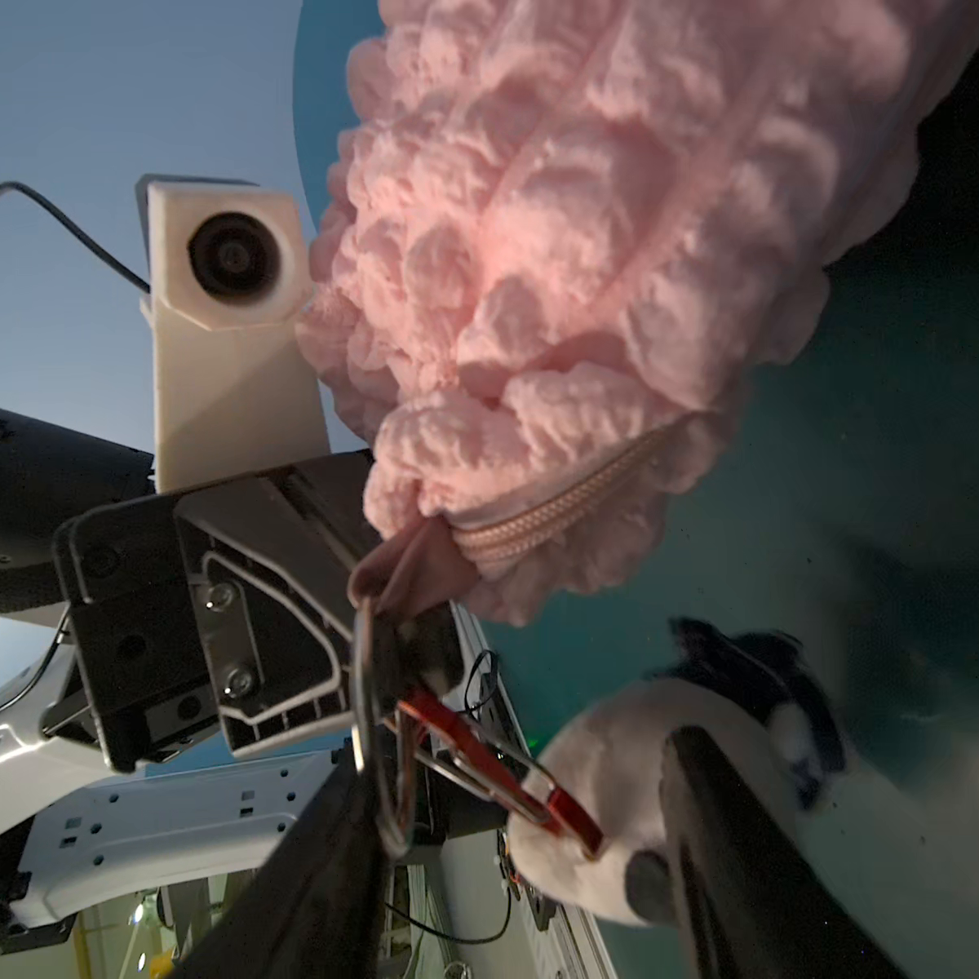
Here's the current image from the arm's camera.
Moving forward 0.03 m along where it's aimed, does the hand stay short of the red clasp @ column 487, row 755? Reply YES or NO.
NO
